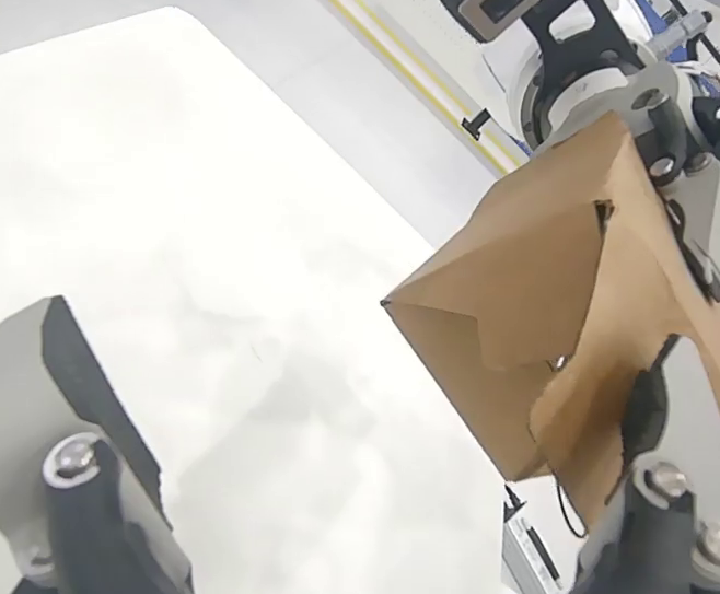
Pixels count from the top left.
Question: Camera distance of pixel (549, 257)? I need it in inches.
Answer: 5.3 in

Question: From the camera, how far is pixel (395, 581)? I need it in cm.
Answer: 38.6 cm

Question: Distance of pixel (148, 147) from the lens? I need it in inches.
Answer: 18.1 in

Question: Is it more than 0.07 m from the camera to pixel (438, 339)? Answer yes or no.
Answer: yes

